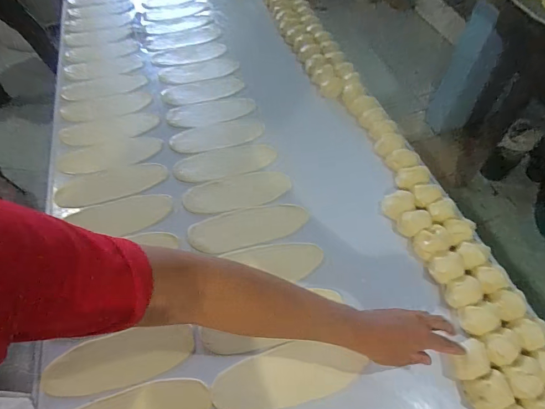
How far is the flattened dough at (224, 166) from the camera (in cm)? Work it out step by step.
Edges: (173, 173), (275, 152)
Actual span ≈ 23.5 cm
Span in pixels = √((275 - 173)² + (173 - 152)²) = 104 px
Focal length ≈ 330 px
Depth = focal length · actual span / span in pixels = 330 · 23.5 / 104 = 74.6 cm
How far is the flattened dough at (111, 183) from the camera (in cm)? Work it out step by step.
Edges: (54, 197), (167, 174)
Actual span ≈ 25.1 cm
Span in pixels = √((167 - 54)² + (197 - 174)²) = 115 px
Depth = focal length · actual span / span in pixels = 330 · 25.1 / 115 = 72.0 cm
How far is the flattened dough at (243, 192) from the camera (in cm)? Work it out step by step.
Edges: (182, 203), (290, 183)
Actual span ≈ 22.9 cm
Span in pixels = √((290 - 182)² + (203 - 183)²) = 110 px
Depth = focal length · actual span / span in pixels = 330 · 22.9 / 110 = 68.7 cm
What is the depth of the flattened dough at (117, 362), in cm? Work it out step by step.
Edges: (40, 381), (194, 343)
Actual span ≈ 24.7 cm
Span in pixels = √((194 - 40)² + (381 - 343)²) = 159 px
Depth = focal length · actual span / span in pixels = 330 · 24.7 / 159 = 51.3 cm
